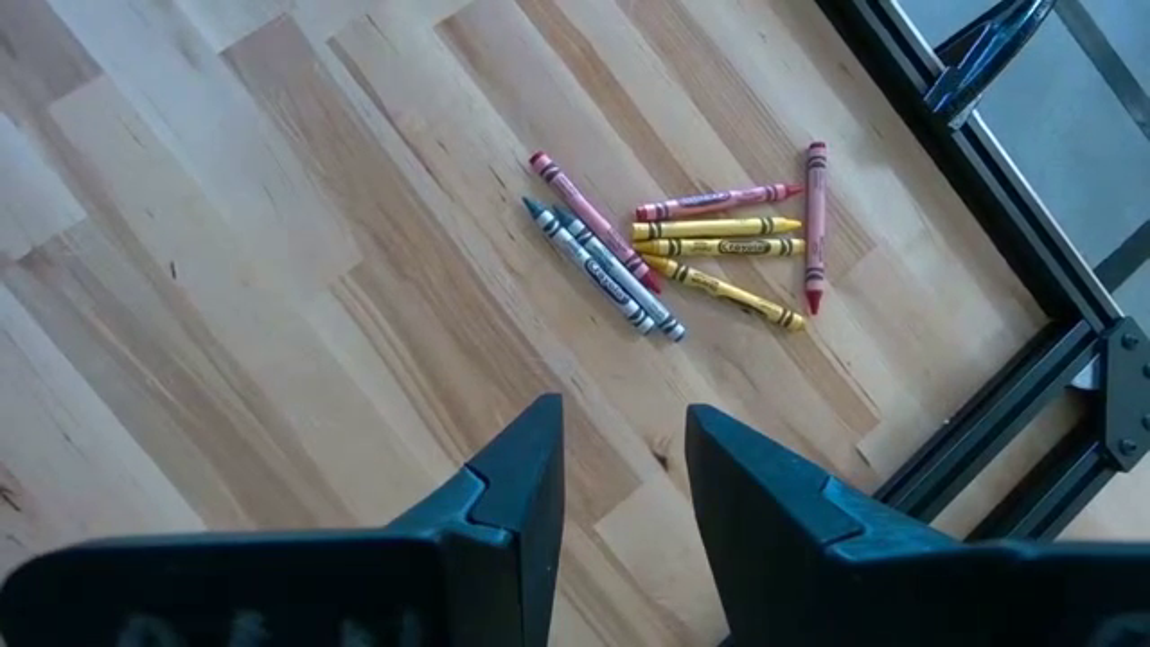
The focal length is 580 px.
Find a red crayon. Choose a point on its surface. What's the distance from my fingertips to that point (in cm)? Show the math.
Where the fingertips would meet: pixel (642, 423), depth ≈ 10.9 cm
Red crayon: pixel (545, 168), depth ≈ 28.6 cm
Ahead = object depth - fingertip depth = 28.6 - 10.9 = 17.7 cm
Right of the fingertips ≈ -3.0 cm
Down from the fingertips ≈ -9.5 cm
Distance = √(ahead² + right² + down²) = √(17.7² + (-3.0)² + (-9.5)²) = 20.3 cm
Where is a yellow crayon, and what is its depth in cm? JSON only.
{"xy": [784, 317], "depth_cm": 30.3}
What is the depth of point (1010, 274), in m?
0.333
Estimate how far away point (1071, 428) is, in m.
0.328
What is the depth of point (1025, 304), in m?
0.333
